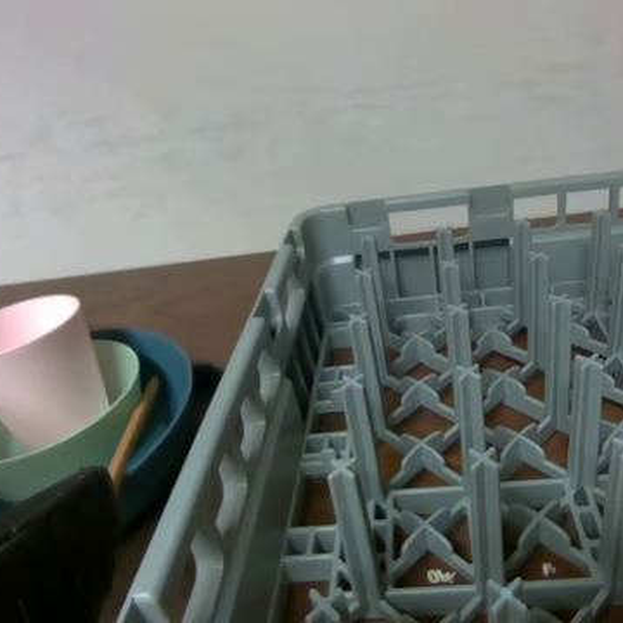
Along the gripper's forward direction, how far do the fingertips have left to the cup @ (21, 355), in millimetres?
Approximately 200 millimetres

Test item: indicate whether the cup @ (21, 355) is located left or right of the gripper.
Left

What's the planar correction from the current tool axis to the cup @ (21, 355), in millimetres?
205 millimetres left / 82 millimetres down

